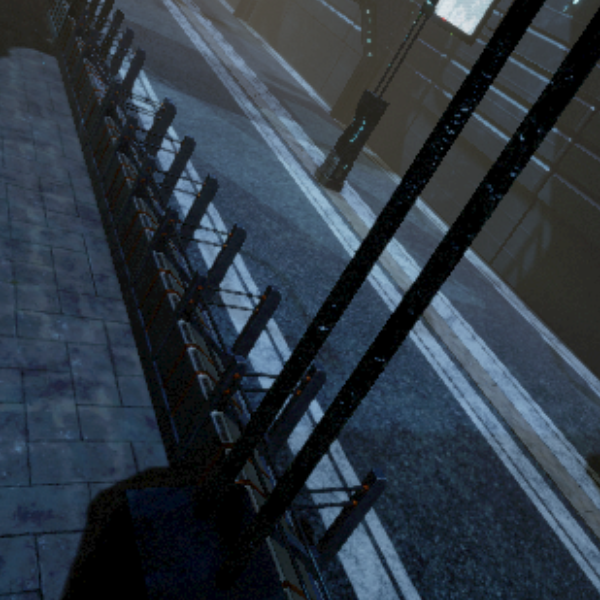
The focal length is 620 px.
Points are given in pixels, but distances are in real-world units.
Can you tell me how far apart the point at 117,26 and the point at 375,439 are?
10691 mm

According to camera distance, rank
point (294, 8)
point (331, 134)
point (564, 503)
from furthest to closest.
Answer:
point (294, 8)
point (331, 134)
point (564, 503)

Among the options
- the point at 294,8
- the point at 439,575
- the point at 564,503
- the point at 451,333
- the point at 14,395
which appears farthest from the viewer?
the point at 294,8

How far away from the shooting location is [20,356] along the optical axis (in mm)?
6167

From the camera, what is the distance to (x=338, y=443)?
287 inches

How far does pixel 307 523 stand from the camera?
20.1 ft

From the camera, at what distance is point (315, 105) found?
22480 millimetres

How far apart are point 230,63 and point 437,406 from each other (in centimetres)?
1585

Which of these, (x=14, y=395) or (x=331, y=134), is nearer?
(x=14, y=395)

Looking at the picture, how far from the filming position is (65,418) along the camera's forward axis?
5.84 m

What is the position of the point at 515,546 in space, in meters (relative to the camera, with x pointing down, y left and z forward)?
(2.85, -2.55, 7.30)

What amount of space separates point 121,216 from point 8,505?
4.08 meters

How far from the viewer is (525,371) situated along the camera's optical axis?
1172 centimetres

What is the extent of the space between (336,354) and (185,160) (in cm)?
361

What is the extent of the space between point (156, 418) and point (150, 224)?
248cm

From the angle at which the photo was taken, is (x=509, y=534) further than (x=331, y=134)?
No

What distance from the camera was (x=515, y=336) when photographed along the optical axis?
13041 millimetres

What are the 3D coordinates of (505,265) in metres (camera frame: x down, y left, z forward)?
(-0.96, -5.58, 16.09)

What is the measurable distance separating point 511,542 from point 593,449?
4.02 meters

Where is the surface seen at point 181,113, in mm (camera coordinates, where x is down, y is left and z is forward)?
(-4218, 2563, 14035)

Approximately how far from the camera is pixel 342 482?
6810 millimetres

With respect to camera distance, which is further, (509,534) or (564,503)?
(564,503)

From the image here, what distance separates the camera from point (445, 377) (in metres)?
9.90
